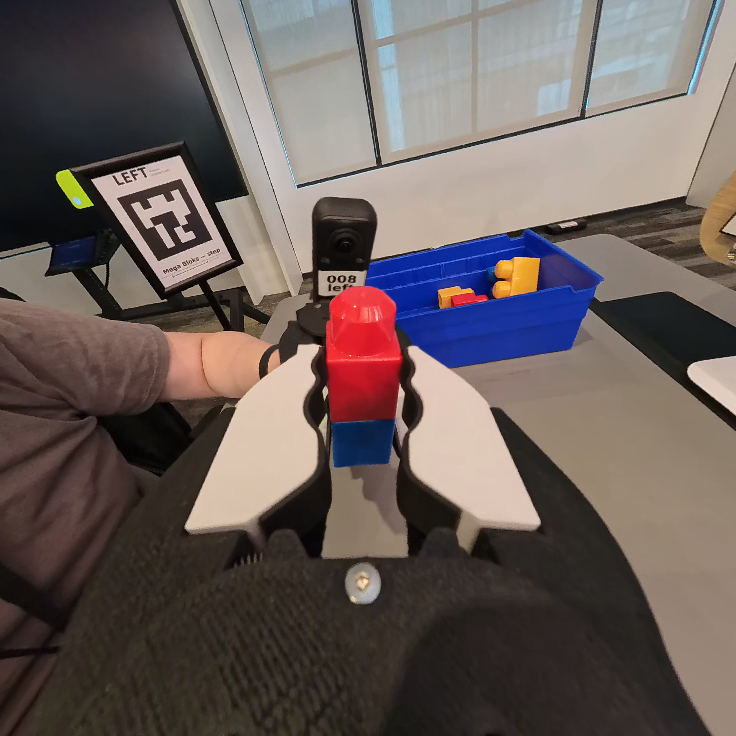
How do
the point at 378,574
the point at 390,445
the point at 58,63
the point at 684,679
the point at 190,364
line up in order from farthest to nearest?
the point at 58,63 → the point at 190,364 → the point at 684,679 → the point at 390,445 → the point at 378,574

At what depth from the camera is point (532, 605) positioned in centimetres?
4.8

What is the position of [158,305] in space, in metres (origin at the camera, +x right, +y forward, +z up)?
(-1.181, 1.744, 0.352)

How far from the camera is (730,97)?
7.037 ft

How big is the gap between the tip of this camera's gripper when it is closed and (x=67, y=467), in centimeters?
35.7

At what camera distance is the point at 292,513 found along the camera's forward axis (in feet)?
0.223

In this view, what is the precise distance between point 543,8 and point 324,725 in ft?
10.794

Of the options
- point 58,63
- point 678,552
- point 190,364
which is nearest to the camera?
point 678,552

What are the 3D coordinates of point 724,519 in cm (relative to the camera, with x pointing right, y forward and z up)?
(27.0, 23.4, -11.5)

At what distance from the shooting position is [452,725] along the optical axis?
3.7 cm

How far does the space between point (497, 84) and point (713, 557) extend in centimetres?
303.4

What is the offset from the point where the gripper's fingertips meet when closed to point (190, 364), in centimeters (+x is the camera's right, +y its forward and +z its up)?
(-24.0, 27.5, -0.2)

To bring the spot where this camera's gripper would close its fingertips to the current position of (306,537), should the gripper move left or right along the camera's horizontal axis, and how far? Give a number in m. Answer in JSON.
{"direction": "left", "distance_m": 0.055}

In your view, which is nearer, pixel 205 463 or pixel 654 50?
pixel 205 463

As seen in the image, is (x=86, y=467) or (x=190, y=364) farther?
(x=190, y=364)

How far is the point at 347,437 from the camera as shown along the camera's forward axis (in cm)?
14.8

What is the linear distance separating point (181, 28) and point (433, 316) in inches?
54.38

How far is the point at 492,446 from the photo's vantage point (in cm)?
8.1

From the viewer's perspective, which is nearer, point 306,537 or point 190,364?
point 306,537

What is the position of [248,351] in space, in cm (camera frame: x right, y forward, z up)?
(-15.9, 41.2, 2.2)

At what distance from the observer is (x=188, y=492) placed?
0.069 meters

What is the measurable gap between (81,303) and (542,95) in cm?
408.8

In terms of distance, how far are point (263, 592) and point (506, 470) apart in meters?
0.057

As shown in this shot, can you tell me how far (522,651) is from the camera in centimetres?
4.3

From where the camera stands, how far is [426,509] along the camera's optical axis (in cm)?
7.0

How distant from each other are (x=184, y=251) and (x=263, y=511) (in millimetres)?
970

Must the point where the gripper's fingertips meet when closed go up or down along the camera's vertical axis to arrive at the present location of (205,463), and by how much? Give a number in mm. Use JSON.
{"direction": "down", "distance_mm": 30}
